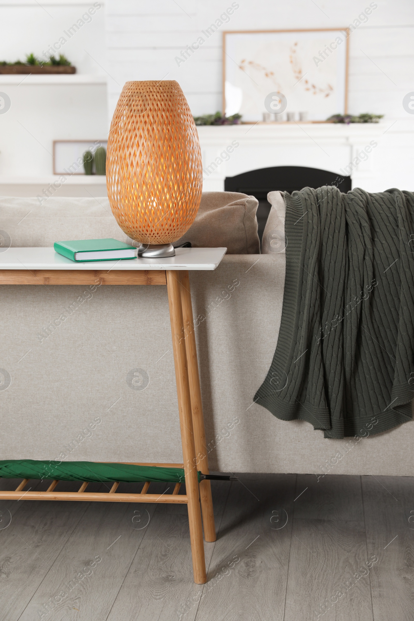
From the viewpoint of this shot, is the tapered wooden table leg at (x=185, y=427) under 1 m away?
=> nope
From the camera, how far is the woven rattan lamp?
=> roughly 2.04 m
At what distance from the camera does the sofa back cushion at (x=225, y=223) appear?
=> roughly 2.30 m
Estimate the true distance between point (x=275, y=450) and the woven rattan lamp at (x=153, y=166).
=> roughly 0.83 m
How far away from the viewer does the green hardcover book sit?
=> roughly 2.02 m
